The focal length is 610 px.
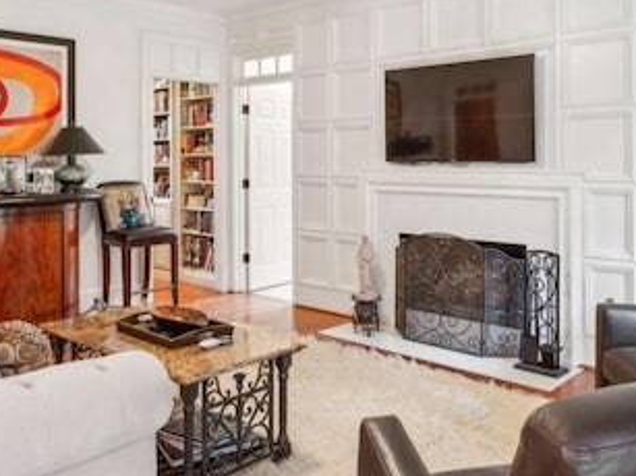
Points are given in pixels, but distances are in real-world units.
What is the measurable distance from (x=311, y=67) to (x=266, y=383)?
3.05m

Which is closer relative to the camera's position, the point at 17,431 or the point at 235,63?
the point at 17,431

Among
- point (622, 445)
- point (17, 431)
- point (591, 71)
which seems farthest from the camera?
point (591, 71)

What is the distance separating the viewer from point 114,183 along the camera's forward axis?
526 centimetres

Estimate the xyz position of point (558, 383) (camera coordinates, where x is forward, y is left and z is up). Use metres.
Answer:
(3.57, -1.39, -0.83)

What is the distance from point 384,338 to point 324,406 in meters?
1.35

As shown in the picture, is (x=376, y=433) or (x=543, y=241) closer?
(x=376, y=433)

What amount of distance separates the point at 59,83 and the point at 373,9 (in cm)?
256

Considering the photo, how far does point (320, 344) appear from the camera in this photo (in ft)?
14.4

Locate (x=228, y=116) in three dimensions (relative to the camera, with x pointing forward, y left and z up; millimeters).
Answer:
(6003, 866, 1205)

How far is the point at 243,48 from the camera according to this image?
578 cm

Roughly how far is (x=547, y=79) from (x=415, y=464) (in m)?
3.13

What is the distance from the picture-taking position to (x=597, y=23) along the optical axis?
11.6 feet

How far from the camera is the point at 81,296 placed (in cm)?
515

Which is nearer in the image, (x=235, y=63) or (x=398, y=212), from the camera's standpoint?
(x=398, y=212)

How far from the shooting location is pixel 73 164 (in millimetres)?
4775

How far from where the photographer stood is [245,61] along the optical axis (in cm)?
588

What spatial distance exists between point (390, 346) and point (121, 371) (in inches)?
113

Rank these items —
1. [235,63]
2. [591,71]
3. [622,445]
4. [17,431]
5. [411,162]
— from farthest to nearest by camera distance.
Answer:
1. [235,63]
2. [411,162]
3. [591,71]
4. [17,431]
5. [622,445]

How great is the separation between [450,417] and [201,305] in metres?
3.04

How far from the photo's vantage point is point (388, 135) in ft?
15.3

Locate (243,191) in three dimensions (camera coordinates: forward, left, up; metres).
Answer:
(6.11, 0.73, 0.48)

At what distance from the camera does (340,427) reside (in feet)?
9.92
